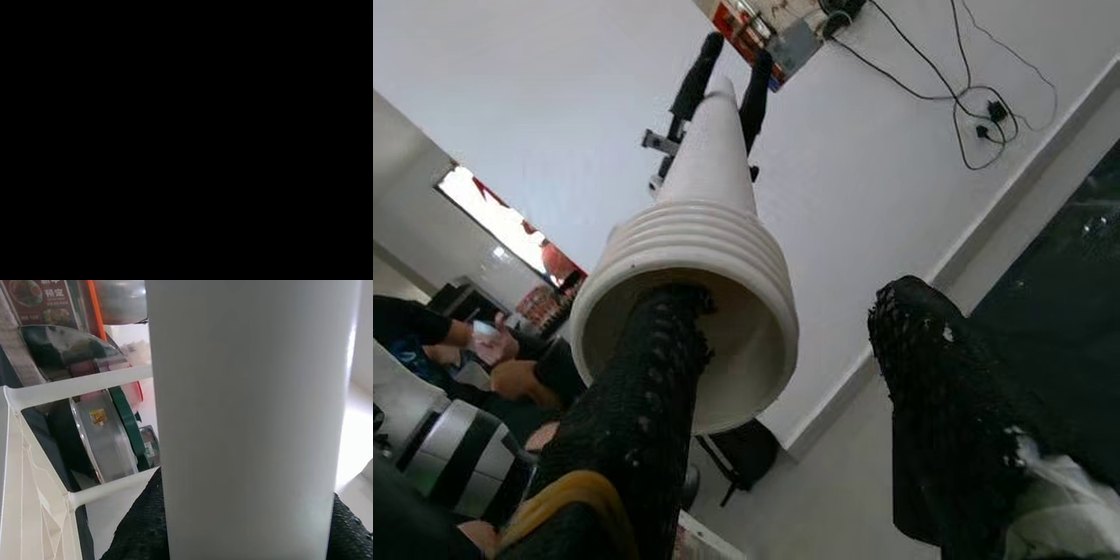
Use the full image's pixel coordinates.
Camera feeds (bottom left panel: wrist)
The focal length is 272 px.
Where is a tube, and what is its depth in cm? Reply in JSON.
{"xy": [251, 413], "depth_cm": 5.7}
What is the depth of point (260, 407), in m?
0.057
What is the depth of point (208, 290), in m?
0.052
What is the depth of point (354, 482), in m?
1.005
